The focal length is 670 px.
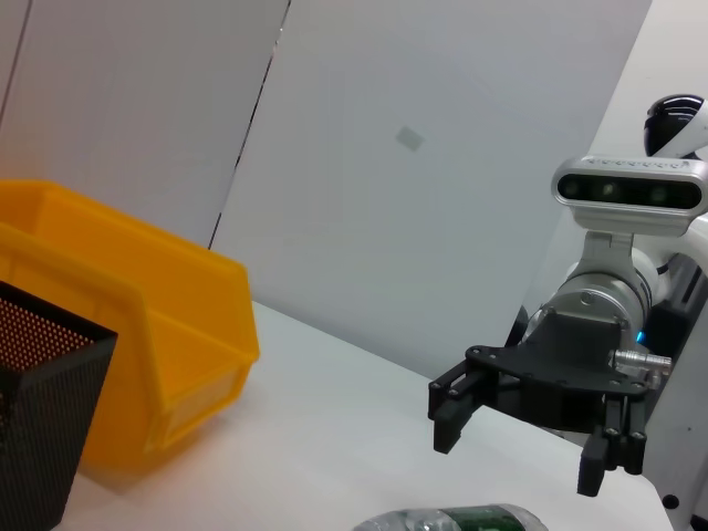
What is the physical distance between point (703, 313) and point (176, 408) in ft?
6.261

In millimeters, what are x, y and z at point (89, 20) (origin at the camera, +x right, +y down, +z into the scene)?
(-198, -191, 525)

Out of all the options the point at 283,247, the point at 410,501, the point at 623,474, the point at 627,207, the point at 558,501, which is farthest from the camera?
the point at 283,247

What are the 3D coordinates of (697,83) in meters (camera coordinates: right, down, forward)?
(1.189, -0.628, 2.308)

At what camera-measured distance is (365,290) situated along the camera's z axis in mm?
874

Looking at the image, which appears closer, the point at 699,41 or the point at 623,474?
the point at 623,474

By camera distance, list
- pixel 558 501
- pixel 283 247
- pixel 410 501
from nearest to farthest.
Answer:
pixel 410 501
pixel 558 501
pixel 283 247

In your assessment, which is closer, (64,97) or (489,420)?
(64,97)

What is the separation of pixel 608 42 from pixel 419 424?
0.487 m

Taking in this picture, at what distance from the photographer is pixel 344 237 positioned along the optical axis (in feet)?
2.849

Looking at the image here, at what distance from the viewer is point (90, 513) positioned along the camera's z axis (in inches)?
14.75

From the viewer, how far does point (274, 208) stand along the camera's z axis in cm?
87.9

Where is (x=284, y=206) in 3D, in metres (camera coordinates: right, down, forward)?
(-0.080, -0.081, 0.876)

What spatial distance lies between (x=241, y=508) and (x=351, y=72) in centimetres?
57.2

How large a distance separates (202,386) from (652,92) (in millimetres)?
2322

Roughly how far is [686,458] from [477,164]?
1.607 metres

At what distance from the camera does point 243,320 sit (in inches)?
20.16

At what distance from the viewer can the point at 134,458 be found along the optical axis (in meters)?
0.403

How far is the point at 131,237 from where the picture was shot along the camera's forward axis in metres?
0.527

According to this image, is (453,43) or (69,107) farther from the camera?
(453,43)

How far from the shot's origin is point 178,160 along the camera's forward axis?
2.426 feet

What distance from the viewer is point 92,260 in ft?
1.760

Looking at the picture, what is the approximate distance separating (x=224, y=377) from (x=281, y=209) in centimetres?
43.6
